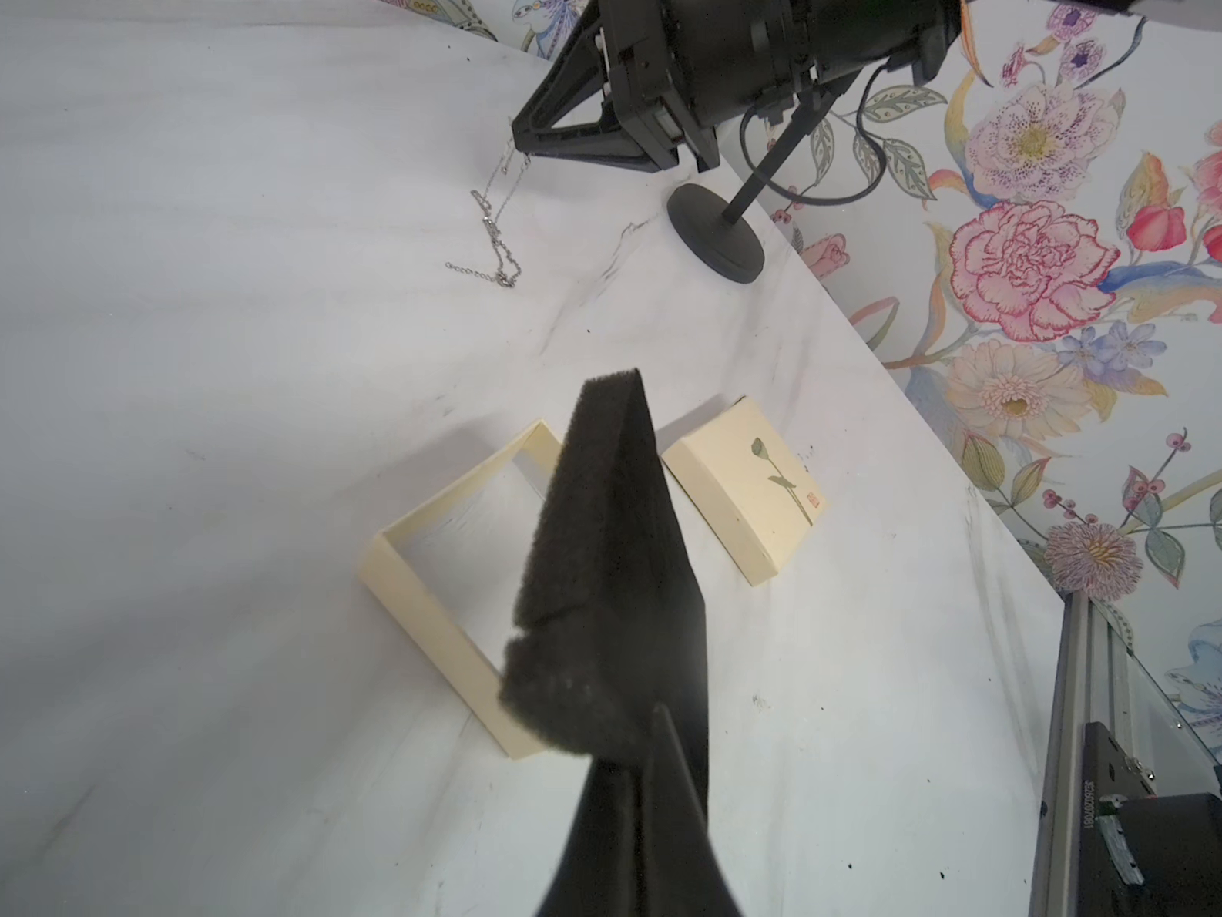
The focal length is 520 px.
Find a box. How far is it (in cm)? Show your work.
Pixel: (741, 475)
Edge pixels: (706, 425), (794, 551)
Apparent span = sqrt((794 - 706)^2 + (551 - 425)^2) = 154 px
Physical span ≈ 8.5 cm
Distance from the camera = focal length * physical span / apparent span = 520 * 8.5 / 154 = 28.7 cm
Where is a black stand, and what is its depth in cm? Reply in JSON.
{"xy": [705, 218], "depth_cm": 48.9}
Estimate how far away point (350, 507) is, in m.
0.19
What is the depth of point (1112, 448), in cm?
54.6
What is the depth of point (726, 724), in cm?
23.6
